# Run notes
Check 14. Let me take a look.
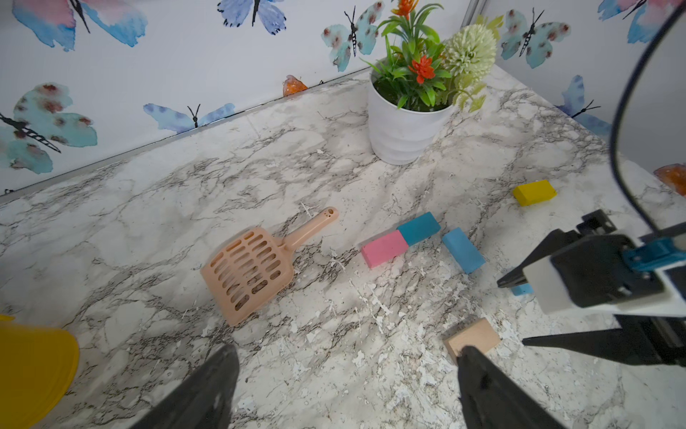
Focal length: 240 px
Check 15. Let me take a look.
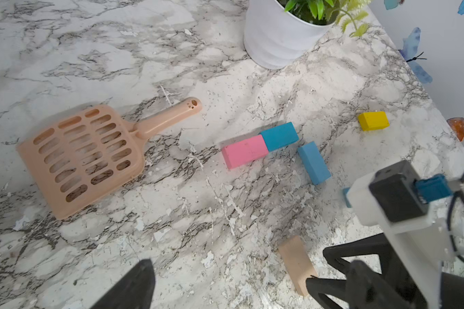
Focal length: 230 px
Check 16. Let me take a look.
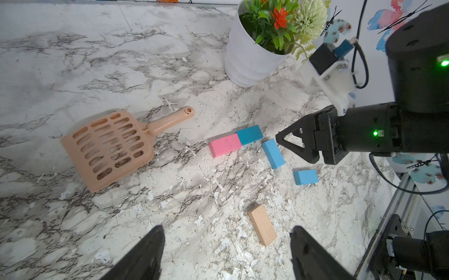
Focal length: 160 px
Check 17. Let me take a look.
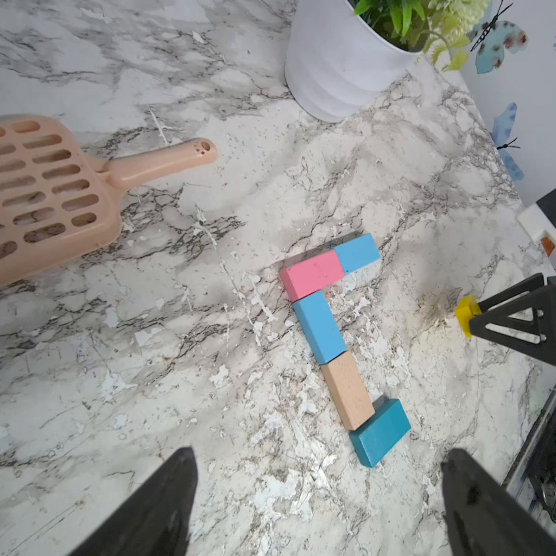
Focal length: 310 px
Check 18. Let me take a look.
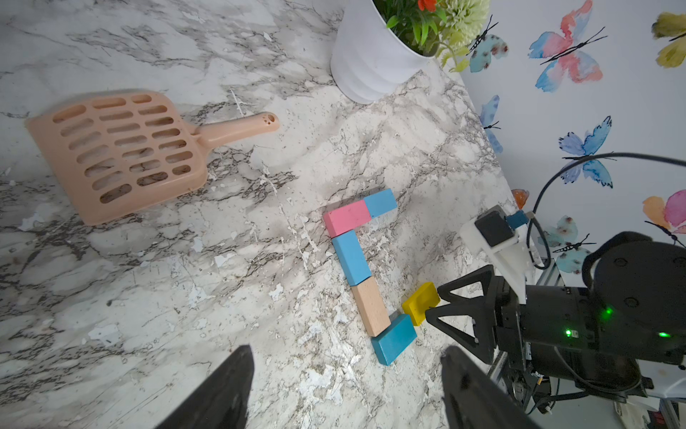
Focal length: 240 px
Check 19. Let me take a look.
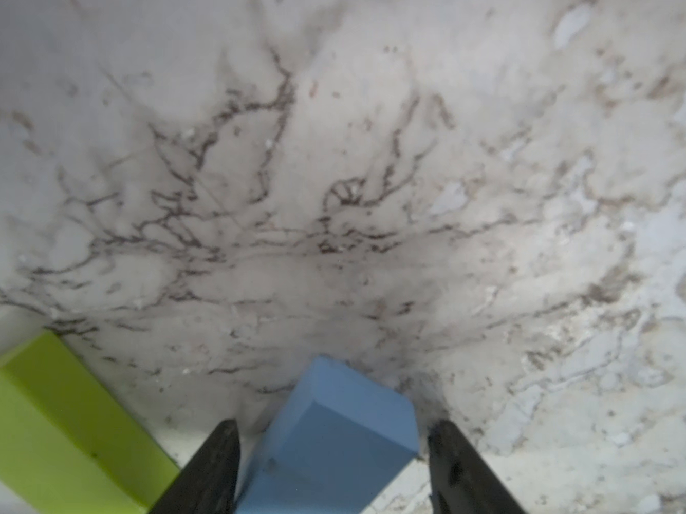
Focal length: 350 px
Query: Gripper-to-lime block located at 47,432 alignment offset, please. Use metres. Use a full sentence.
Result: To face the lime block located at 47,432 head-on, the hand should translate 0.070 m left and 0.010 m up.
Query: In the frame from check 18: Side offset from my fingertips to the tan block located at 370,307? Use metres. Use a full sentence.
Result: To be in line with the tan block located at 370,307, the fingertips should slide 0.030 m right.
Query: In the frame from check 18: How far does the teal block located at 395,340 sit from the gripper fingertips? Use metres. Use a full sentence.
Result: From the fingertips, the distance to the teal block located at 395,340 comes to 0.224 m.
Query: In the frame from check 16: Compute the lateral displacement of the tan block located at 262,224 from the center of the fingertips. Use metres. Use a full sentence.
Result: The side-to-side move that centers the gripper on the tan block located at 262,224 is 0.063 m right.
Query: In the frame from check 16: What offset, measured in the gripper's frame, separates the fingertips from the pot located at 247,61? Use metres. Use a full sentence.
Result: The move that takes the tool tip to the pot located at 247,61, in its own frame, is 0.041 m right, 0.083 m up and 0.274 m forward.
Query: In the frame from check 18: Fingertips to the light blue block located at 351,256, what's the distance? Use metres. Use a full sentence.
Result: The light blue block located at 351,256 sits 0.193 m from the gripper's fingertips.
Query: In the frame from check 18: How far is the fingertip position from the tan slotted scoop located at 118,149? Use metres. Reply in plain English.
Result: Straight-line range from the fingertips to the tan slotted scoop located at 118,149: 0.226 m.
